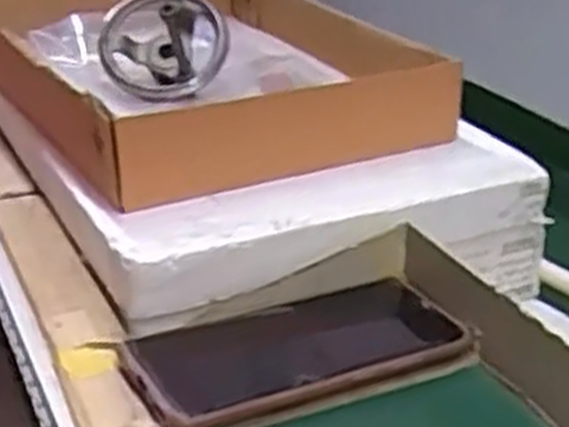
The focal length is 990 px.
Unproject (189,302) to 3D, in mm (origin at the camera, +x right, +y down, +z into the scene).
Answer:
(-51, 48, 546)

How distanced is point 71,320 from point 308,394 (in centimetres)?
14.5

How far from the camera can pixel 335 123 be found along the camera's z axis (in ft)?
2.080

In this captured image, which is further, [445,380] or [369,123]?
[369,123]

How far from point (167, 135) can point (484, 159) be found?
211mm

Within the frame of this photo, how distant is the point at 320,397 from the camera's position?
1.546 ft

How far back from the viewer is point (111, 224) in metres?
0.571

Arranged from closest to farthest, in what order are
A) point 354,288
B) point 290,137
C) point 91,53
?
point 354,288, point 290,137, point 91,53

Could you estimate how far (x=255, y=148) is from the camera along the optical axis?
0.611 metres

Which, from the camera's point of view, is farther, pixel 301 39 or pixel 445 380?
pixel 301 39

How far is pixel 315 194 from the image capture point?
1.986 ft

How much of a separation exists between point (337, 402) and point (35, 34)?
546 mm

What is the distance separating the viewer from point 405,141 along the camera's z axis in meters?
0.667

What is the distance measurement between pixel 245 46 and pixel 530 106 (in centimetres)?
187.3

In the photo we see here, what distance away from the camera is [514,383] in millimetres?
488

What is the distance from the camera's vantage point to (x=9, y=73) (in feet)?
2.371

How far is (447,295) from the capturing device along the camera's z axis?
1.780 ft

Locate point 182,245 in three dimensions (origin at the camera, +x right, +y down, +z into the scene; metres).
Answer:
(-0.055, 0.017, 0.547)

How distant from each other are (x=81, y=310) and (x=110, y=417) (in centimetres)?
9.8

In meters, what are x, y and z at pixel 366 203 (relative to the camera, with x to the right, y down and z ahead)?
(0.049, -0.006, 0.595)

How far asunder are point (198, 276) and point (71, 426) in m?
0.110

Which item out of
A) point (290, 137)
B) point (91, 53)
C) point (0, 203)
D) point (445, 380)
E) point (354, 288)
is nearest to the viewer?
point (445, 380)
